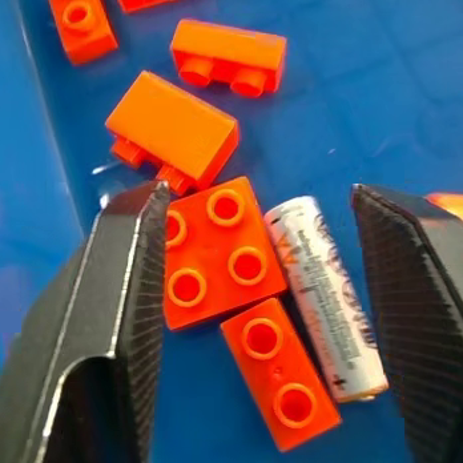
**Question:** What sign is the battery at <319, 282>'s horizontal offset from centre if leftward counts as positive, positive or negative?
**Answer:** Negative.

**Question:** If a marble started at the battery at <319, 282> and rolled straight toward the left edge of the photo, would it cross the photo's centre line?
**Answer:** Yes.

